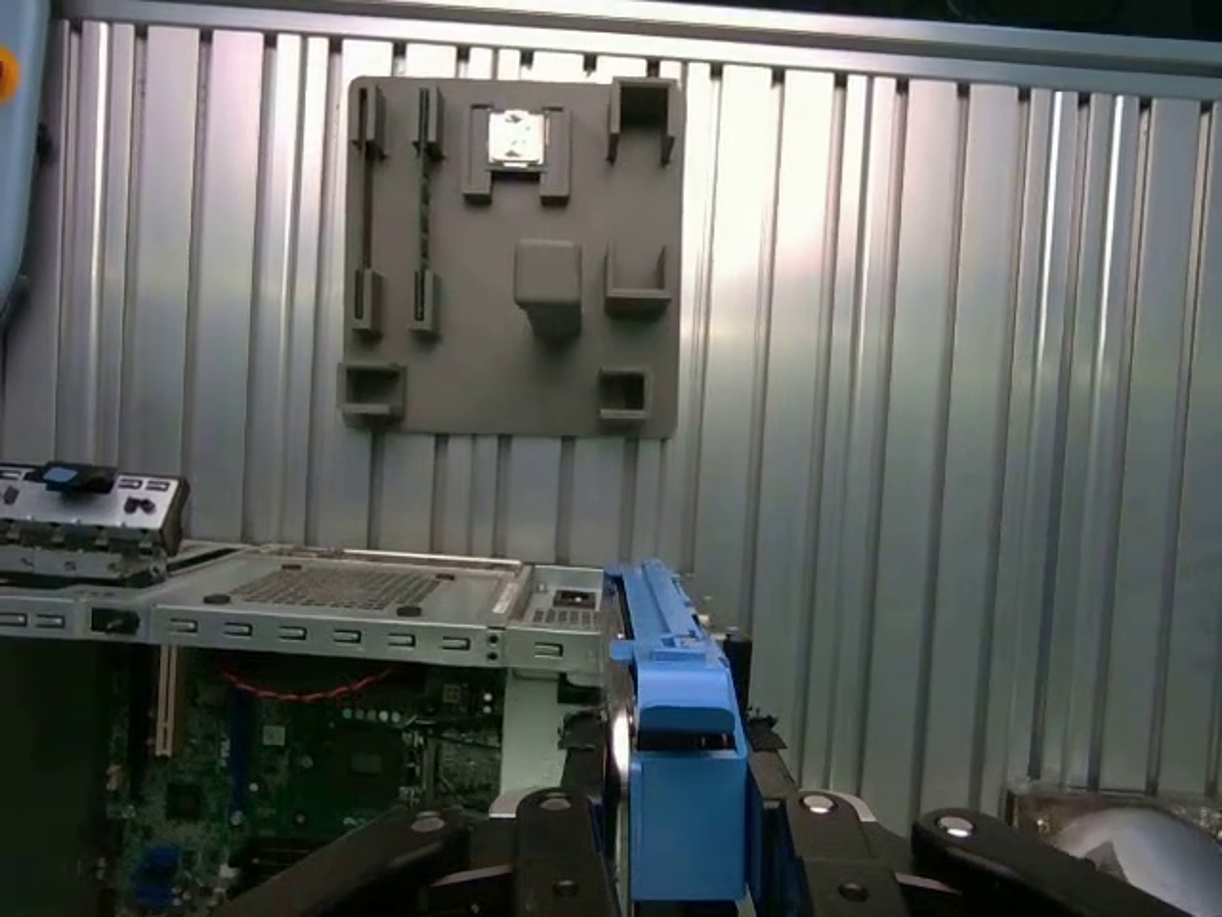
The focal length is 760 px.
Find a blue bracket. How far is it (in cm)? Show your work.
Position in the image: (690, 755)
Edge pixels: (637, 735), (742, 727)
Apparent size = sqrt((742 - 637)**2 + (735 - 727)**2) = 105 px
Real size ~ 1.9 cm
Depth = focal length * real size / apparent size = 760 * 1.9 / 105 = 13.8 cm
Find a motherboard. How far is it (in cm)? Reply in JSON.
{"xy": [281, 753], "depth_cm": 45.9}
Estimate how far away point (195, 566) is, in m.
0.388
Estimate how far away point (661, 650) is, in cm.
15.2
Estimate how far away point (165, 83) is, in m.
0.462
